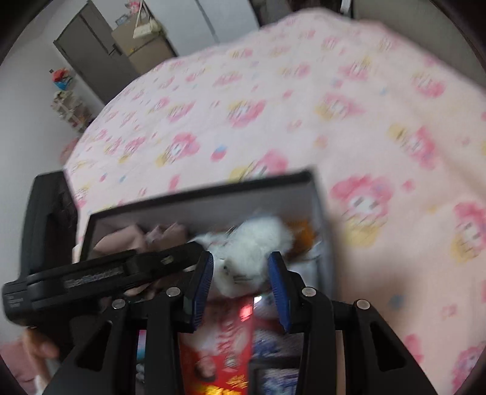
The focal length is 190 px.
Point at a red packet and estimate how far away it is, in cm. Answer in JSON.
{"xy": [216, 353], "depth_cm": 14.0}
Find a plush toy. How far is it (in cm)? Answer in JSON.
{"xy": [235, 277], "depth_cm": 15.2}
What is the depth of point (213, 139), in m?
0.324
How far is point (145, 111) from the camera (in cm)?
51.6
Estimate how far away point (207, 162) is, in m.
0.302
